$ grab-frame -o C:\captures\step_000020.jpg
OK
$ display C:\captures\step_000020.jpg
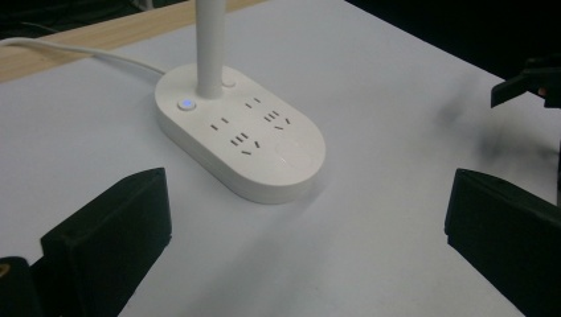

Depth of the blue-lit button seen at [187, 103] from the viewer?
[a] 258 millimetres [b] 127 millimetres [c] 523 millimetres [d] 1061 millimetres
[a]
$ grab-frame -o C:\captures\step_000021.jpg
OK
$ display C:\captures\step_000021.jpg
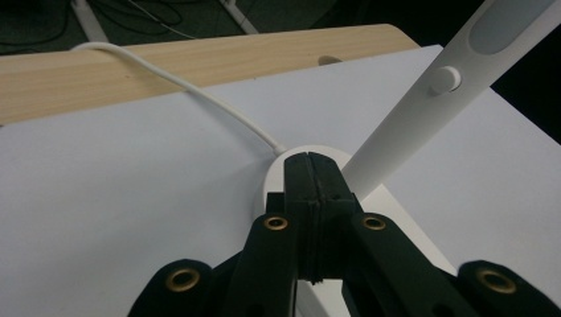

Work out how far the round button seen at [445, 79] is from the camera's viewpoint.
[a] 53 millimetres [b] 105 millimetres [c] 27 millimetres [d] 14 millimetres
[b]
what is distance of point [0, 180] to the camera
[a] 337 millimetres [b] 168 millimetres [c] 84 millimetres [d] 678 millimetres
[b]
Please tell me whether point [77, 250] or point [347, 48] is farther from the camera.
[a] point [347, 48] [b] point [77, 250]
[a]
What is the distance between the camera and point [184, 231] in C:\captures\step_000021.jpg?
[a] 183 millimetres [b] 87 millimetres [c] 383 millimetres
[a]
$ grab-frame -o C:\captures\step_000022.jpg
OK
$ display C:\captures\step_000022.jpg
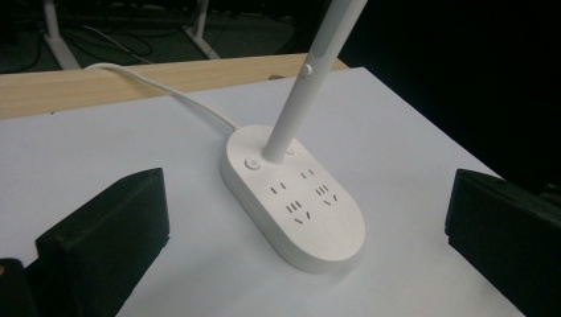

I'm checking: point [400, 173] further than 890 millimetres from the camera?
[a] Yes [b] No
[b]
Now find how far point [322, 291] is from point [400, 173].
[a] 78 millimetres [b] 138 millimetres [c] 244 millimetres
[c]
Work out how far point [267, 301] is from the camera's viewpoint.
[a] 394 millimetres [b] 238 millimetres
[b]
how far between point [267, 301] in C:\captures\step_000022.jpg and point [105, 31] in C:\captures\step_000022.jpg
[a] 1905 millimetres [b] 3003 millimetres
[a]
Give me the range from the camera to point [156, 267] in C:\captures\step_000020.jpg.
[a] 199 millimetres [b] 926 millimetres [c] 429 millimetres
[a]
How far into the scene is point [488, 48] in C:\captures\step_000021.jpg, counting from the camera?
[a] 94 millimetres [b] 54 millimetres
[a]
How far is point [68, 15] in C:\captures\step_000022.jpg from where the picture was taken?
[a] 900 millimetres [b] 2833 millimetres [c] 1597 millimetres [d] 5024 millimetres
[c]
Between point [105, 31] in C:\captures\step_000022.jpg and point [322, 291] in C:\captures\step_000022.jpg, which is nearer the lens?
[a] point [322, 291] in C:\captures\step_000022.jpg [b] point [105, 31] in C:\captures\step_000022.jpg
[a]
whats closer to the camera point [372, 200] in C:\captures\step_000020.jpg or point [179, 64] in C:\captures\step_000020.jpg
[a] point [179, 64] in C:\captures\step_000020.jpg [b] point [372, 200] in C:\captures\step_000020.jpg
[b]
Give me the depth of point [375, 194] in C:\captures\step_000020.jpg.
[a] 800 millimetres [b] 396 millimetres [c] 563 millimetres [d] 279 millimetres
[d]
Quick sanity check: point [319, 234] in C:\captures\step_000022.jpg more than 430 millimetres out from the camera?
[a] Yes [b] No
[b]
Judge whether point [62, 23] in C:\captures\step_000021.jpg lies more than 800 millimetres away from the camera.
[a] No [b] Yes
[b]
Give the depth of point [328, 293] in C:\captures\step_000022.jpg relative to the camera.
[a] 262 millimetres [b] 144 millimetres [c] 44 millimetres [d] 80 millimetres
[a]
